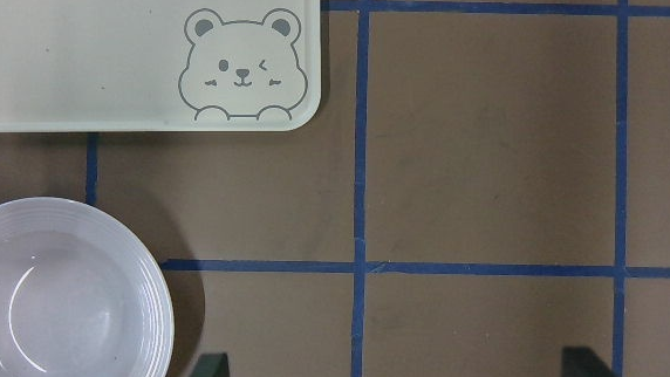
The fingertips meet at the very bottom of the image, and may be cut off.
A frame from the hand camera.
<question>What's the camera depth reading for the tray at [142, 7]?</question>
<answer>Roughly 49.7 cm from the viewpoint.</answer>
<question>how far left or right do the fingers have to go to be in line with the tray at [142, 7]</question>
<answer>About 20.4 cm to the left.</answer>
<question>Would you say the end effector should go up or down, in its camera view, to point directly at the tray at [142, 7]?</question>
<answer>Direction: up.</answer>
